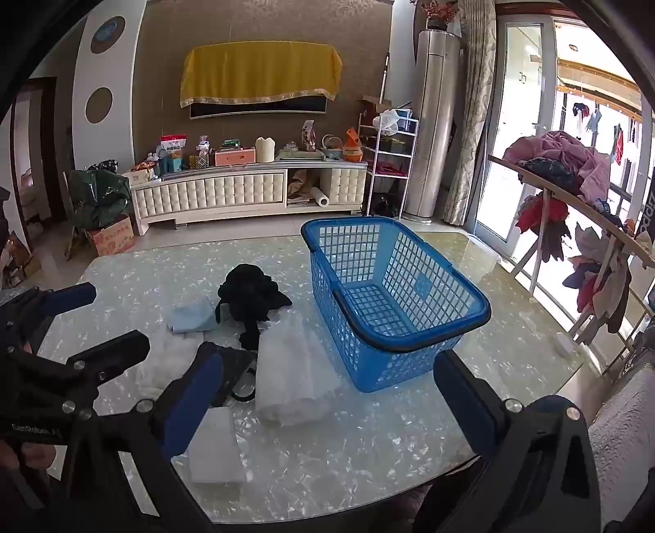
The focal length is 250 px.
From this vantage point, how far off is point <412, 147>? 161.3 cm
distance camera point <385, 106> 151.1 cm
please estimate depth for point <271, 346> 30.3 cm
